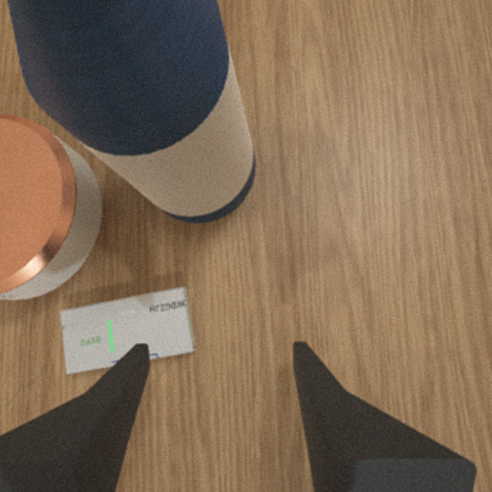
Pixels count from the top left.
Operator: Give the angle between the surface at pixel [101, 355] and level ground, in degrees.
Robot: 0°
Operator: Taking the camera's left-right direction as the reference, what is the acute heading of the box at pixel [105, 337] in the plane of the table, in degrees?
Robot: 11°
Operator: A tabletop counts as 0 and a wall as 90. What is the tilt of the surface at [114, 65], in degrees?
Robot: 62°
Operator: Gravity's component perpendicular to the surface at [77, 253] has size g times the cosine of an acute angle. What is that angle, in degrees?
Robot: 90°
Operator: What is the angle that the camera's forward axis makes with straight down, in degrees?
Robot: 12°
